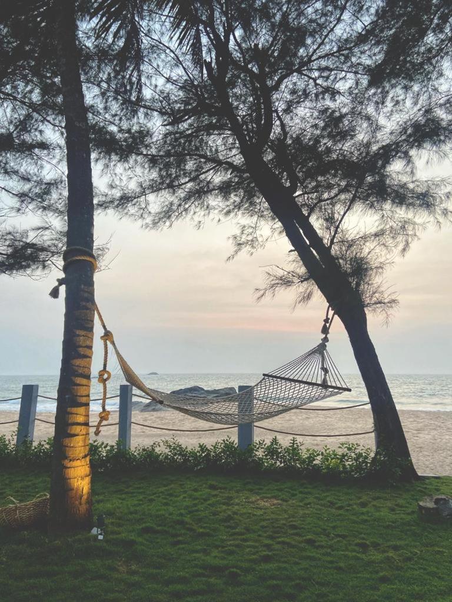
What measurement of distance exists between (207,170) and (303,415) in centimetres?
966

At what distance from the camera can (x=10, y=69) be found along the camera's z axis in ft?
12.3

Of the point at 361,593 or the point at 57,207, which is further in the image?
the point at 57,207

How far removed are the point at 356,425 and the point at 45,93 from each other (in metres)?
9.86

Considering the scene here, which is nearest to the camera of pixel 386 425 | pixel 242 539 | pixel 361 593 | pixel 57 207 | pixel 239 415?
pixel 361 593

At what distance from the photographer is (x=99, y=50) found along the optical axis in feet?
12.5

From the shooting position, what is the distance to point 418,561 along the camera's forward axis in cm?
214

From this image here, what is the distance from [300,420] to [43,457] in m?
8.54

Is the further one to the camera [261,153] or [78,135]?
[261,153]

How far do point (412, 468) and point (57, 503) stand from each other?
2938mm

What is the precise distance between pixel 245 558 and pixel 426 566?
0.90 m

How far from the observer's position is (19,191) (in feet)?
14.4

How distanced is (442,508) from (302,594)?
1.44 meters

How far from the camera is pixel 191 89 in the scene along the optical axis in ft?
13.7

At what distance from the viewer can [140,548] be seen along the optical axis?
2189 mm

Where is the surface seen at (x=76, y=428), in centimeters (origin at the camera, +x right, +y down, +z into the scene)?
(-84, 71, 233)

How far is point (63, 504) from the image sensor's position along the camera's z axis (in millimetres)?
2279

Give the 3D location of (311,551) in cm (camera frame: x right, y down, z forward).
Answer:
(46, 133, 223)

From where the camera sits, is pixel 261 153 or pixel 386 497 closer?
pixel 386 497

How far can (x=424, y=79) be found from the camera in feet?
11.6

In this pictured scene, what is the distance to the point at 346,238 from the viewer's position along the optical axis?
4277mm

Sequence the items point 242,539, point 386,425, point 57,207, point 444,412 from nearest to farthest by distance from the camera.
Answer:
point 242,539 → point 386,425 → point 57,207 → point 444,412

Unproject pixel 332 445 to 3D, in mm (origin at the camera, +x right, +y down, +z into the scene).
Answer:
(1853, 2507, 7250)
